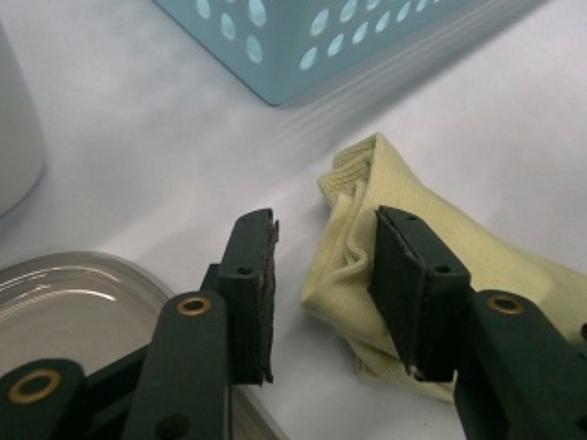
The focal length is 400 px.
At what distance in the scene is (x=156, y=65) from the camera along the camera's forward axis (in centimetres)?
16.3

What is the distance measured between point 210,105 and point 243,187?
0.041 meters

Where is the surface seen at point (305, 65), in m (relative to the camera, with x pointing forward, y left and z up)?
(0.150, -0.004, 0.058)

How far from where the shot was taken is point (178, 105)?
0.154m

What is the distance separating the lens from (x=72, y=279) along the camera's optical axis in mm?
111

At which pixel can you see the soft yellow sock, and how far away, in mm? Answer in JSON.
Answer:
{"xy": [487, 257], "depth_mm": 98}

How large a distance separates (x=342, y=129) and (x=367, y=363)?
0.309 ft

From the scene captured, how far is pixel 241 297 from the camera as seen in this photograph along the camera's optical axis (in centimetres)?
7.2

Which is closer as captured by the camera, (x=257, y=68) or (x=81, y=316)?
(x=81, y=316)

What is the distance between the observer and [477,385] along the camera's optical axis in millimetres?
66

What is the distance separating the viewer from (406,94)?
0.183 m

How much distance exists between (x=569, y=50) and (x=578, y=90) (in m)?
0.035

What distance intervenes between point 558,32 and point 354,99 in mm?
154

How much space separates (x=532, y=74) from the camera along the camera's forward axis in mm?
210

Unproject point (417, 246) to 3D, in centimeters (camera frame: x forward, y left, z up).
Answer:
(7.9, -2.4, -0.5)

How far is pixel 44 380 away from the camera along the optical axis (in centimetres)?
5.5

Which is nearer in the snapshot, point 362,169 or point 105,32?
point 362,169

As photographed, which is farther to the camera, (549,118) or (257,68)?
(549,118)
